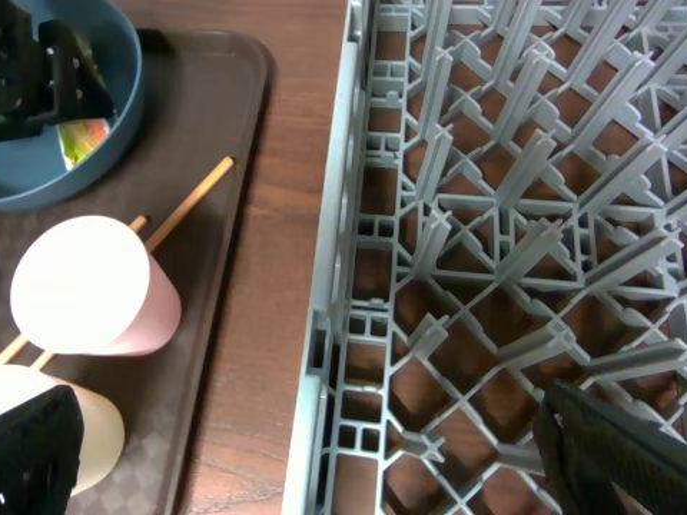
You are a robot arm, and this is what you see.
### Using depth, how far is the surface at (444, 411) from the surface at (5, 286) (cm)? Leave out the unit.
32.1

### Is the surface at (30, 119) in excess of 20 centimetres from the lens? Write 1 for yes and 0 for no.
1

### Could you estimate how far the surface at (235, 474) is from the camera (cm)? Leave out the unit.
27.9

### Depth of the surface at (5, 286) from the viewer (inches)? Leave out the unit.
12.7

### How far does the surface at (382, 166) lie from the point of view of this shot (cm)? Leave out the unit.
34.1

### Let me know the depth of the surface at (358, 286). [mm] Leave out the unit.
315

